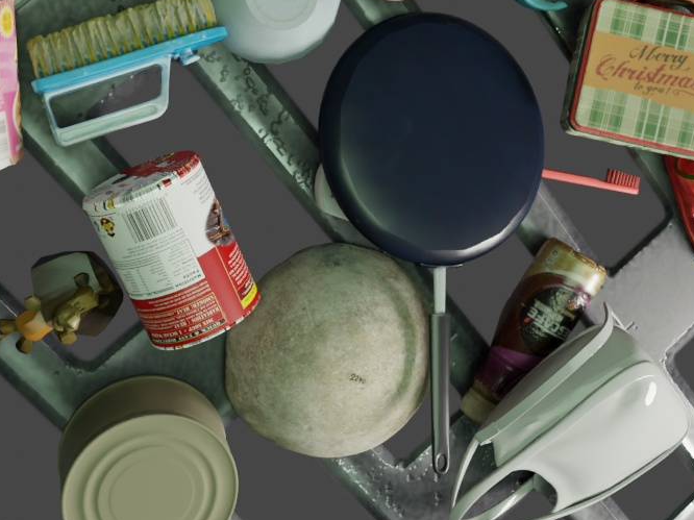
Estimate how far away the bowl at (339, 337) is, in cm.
74.8
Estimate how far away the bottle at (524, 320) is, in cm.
80.8
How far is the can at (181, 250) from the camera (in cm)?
68.4
